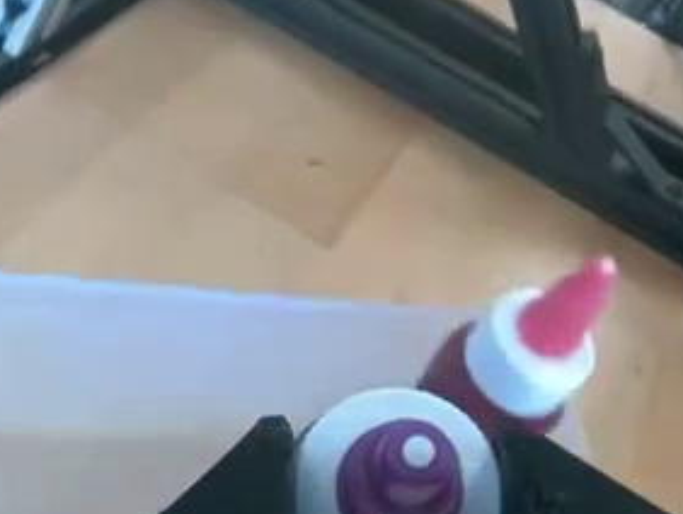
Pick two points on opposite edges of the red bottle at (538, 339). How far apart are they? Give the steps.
Physical span ≈ 2.6 cm
Edges: (492, 305), (588, 376)
Span in pixels = √((588 - 492)² + (376 - 305)²) = 119 px
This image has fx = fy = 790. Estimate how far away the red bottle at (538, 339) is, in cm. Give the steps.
Depth = focal length × physical span / span in pixels = 790 × 2.6 / 119 = 17.3 cm
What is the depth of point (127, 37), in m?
0.36
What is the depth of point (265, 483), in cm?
8.9
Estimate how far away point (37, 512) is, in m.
0.22
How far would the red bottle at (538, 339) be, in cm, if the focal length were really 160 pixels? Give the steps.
Depth = focal length × physical span / span in pixels = 160 × 2.6 / 119 = 3.5 cm
